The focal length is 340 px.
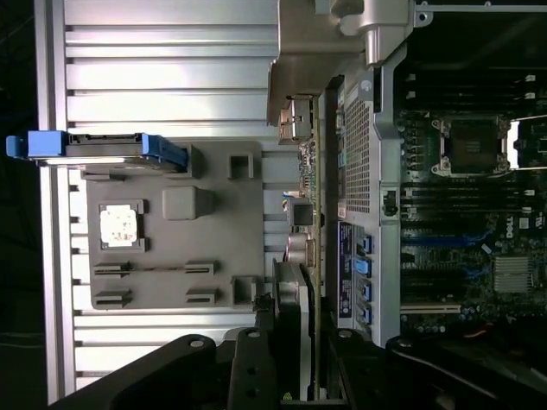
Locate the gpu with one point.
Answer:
(303, 255)

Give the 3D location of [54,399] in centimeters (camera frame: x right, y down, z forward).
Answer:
(-28.3, 25.1, 43.1)

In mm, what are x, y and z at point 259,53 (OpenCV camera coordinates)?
(-17, -190, 426)

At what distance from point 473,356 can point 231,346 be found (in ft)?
1.24

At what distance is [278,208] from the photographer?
43.2cm

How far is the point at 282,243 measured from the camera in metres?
0.43

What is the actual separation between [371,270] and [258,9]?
1.131 feet

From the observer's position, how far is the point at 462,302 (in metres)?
0.42

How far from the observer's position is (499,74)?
1.347 feet

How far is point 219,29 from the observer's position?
0.42 m

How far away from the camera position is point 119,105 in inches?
16.85

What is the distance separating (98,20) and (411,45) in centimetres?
37.5

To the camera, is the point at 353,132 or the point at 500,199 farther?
the point at 500,199

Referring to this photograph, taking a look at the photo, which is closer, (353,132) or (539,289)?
(353,132)

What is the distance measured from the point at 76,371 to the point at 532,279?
592 mm

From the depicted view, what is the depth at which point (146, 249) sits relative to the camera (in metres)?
0.42

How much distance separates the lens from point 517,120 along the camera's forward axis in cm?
40.0

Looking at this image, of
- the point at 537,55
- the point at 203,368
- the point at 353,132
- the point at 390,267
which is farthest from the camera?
the point at 537,55
